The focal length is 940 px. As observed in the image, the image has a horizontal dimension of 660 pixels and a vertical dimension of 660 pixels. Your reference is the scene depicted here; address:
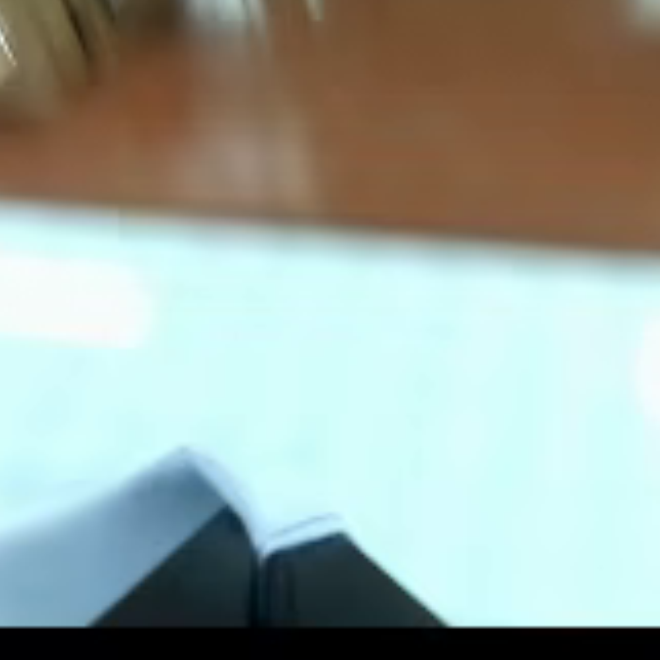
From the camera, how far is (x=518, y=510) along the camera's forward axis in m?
0.71

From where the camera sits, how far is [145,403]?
0.79 meters

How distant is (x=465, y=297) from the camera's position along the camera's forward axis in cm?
83.2

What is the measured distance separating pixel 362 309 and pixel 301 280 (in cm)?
6.5

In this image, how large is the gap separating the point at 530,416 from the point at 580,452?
4.7cm

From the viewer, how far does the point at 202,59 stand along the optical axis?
1.93m

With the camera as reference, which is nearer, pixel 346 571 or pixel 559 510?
pixel 346 571

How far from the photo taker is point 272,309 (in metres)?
0.84

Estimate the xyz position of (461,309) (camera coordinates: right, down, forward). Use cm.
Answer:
(11.3, -1.8, 82.5)

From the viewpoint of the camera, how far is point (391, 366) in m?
0.80

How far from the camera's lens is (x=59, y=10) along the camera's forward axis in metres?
1.85

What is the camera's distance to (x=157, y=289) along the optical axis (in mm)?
864

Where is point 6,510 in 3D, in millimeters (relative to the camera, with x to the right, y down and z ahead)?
(-260, 145, 738)

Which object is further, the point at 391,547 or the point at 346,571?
the point at 391,547

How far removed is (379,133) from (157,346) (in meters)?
1.00

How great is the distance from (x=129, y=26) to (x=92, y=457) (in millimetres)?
1485

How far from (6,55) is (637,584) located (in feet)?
5.50

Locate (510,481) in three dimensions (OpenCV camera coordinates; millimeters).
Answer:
(136, 115, 725)

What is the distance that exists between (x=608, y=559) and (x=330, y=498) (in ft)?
0.67

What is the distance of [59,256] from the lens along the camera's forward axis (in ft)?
2.94

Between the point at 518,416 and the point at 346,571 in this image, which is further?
the point at 518,416
